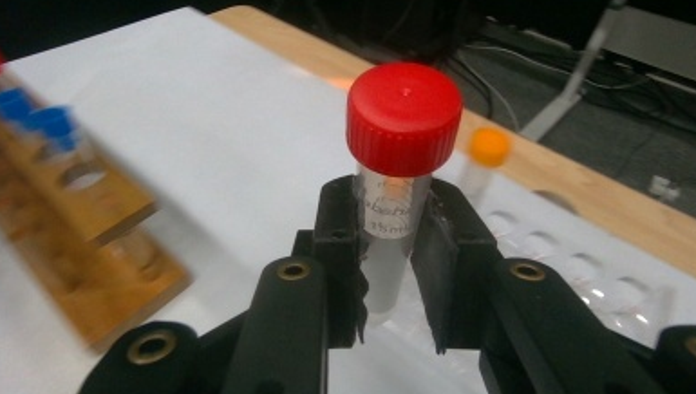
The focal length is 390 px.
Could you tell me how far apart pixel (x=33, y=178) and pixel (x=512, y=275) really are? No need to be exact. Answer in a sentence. The 3D distance between pixel (x=33, y=178) and pixel (x=512, y=275) comes to 25 centimeters.
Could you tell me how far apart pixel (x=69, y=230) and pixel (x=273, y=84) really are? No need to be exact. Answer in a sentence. The 3D distance between pixel (x=69, y=230) and pixel (x=273, y=84) comes to 25 centimeters.
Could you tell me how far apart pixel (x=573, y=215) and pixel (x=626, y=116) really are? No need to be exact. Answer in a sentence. The 3D distance between pixel (x=573, y=215) and pixel (x=626, y=116) comes to 156 centimeters.
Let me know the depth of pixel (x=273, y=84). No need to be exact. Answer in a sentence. The estimated depth of pixel (x=273, y=84) from the camera is 44 centimeters.
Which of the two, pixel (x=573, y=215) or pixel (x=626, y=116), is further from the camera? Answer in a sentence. In this photo, of pixel (x=573, y=215) and pixel (x=626, y=116), the more distant one is pixel (x=626, y=116).
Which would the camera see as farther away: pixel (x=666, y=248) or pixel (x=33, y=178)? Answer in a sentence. Of pixel (x=666, y=248) and pixel (x=33, y=178), the more distant from the viewpoint is pixel (x=666, y=248).
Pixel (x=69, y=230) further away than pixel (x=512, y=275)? Yes
